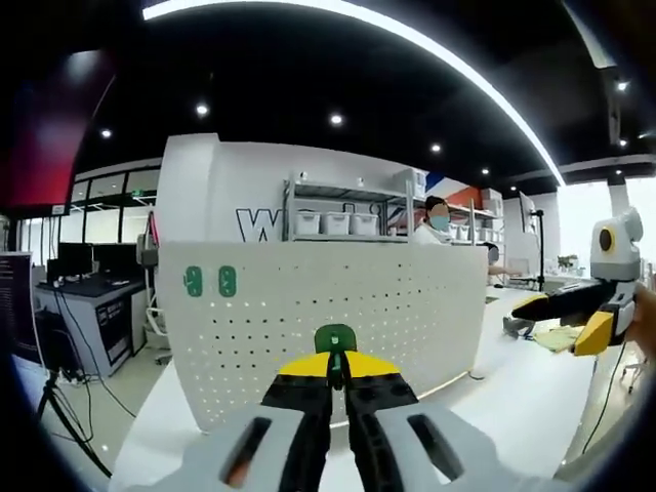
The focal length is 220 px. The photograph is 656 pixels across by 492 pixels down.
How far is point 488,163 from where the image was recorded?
3189 millimetres

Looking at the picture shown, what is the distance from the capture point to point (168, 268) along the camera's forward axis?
248 mm

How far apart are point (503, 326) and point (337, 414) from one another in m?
0.76

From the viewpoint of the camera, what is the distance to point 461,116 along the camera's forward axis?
2.18 metres

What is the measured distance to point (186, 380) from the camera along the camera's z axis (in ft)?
0.82

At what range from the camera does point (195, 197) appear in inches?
81.13

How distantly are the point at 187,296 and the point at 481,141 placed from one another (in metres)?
4.02

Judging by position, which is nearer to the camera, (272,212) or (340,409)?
(340,409)

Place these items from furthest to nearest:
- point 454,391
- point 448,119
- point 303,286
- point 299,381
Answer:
point 448,119 → point 454,391 → point 303,286 → point 299,381

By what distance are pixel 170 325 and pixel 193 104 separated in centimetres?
297.6

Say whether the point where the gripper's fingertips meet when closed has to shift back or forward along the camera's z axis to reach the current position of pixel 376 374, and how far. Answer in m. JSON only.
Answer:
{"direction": "back", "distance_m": 0.048}

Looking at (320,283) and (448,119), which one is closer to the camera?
(320,283)

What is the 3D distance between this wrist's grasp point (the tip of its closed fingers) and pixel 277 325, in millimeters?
207

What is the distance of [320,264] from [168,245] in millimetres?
235

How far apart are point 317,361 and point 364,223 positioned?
2371 mm

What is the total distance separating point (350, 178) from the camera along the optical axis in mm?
3020

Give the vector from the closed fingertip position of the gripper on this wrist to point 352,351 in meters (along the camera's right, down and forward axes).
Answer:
(0.013, 0.009, -0.006)

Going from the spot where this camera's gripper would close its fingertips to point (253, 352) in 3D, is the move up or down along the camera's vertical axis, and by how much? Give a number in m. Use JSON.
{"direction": "down", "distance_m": 0.105}

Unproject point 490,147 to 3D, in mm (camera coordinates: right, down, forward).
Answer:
(2702, -1786, 2684)

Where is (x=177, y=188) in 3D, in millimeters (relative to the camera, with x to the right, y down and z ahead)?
(-1822, -732, 1975)

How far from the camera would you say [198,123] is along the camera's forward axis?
2.17 metres

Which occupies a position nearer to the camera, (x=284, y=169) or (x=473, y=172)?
(x=284, y=169)

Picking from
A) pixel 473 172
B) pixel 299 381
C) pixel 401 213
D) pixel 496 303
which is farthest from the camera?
pixel 473 172

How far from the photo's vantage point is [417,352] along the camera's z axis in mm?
395

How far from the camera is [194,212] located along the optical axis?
206.1 cm

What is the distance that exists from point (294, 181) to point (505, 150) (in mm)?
3679

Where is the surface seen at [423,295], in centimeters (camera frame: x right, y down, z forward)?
(17.7, 8.9, 39.5)
